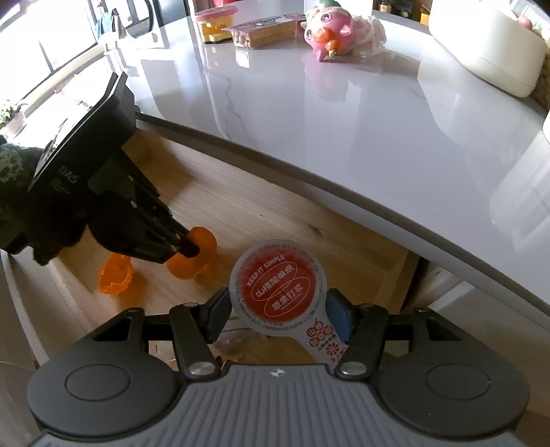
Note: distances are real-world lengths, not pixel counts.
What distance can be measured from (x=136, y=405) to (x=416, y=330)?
0.267ft

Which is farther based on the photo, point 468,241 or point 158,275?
point 158,275

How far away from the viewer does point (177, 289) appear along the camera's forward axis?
25.8cm

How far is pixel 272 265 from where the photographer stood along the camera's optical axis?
0.122m

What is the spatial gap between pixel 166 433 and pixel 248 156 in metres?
0.173

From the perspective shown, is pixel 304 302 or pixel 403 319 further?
pixel 304 302

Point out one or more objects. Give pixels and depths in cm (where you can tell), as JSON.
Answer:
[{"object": "round red-lidded snack cup", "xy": [278, 292], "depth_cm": 12.0}, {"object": "open drawer", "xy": [275, 220]}]

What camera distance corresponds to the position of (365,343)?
0.067m

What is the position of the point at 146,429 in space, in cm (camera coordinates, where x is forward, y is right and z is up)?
(3.3, -2.6, -3.7)

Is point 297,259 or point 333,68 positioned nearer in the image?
point 297,259

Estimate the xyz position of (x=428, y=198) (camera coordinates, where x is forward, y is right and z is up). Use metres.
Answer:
(0.154, 0.103, 0.026)

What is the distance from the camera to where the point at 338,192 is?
159 millimetres

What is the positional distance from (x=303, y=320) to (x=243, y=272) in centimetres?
3.7

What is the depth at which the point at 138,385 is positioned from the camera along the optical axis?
0.147 feet

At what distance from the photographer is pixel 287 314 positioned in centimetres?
11.9

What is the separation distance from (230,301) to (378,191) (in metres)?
0.114

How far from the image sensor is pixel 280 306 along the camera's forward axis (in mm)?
120

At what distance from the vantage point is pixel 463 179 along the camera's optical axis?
0.165m
